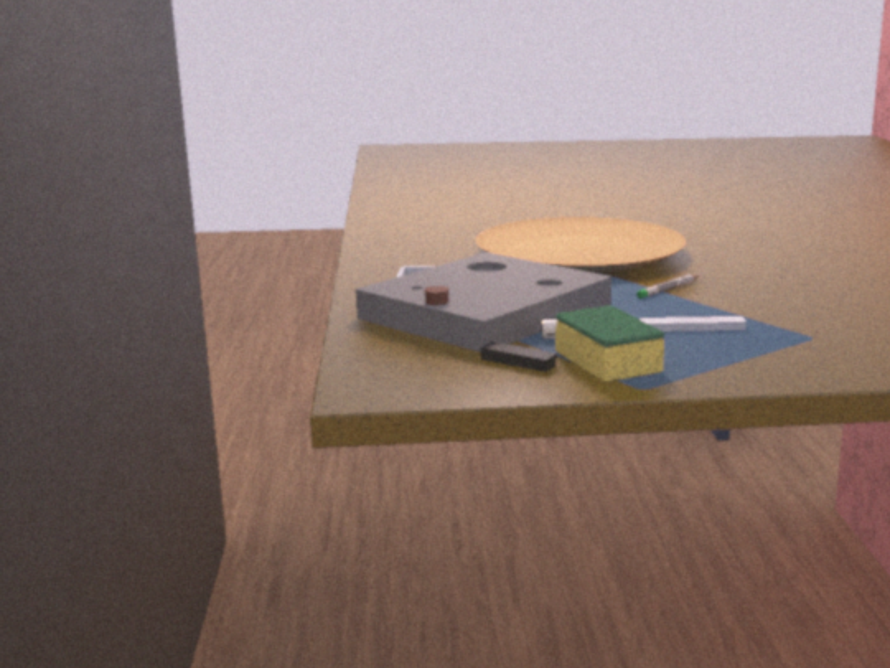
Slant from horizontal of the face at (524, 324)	90°
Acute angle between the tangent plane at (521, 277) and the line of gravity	90°
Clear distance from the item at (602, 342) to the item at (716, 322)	4.9cm
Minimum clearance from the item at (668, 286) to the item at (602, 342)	15.7cm
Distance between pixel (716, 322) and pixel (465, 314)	25.3cm
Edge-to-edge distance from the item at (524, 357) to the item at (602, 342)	1.6cm
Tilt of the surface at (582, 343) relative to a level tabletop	89°
